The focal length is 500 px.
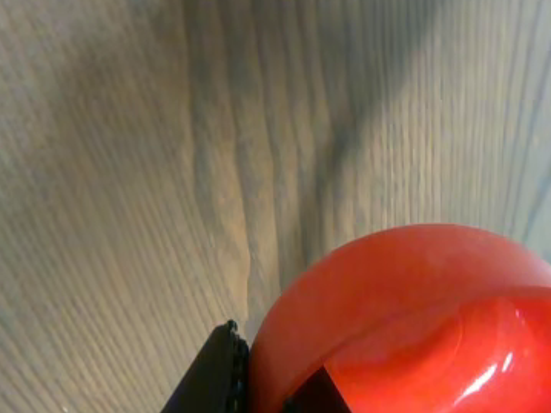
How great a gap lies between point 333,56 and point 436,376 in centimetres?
14.1

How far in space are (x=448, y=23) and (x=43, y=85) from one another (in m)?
0.186

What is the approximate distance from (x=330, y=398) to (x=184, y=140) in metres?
0.134

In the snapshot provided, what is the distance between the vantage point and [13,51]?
14.2 cm

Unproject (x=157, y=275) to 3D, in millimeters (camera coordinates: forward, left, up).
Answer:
(204, 48, -28)

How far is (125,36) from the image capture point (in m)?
0.158

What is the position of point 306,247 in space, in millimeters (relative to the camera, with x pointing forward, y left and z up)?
(246, -15, -20)

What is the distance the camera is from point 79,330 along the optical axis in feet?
0.636

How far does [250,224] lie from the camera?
0.723ft

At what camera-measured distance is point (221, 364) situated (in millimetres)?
77

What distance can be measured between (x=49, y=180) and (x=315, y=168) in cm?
11.3

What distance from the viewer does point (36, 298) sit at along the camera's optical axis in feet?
0.586

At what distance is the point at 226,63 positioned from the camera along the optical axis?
18.2cm

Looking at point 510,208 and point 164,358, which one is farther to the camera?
point 510,208

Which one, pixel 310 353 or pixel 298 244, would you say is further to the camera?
pixel 298 244

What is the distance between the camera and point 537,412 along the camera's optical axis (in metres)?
0.103

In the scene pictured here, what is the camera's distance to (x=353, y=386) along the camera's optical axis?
0.105 meters

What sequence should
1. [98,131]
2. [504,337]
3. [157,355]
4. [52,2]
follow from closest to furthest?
[504,337], [52,2], [98,131], [157,355]

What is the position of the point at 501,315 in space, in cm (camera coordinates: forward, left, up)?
(10.1, -4.5, -2.1)

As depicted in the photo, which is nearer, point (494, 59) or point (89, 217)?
point (89, 217)

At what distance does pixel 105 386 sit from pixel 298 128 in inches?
5.38

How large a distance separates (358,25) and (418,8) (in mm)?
35

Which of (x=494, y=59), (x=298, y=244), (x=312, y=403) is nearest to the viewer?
(x=312, y=403)
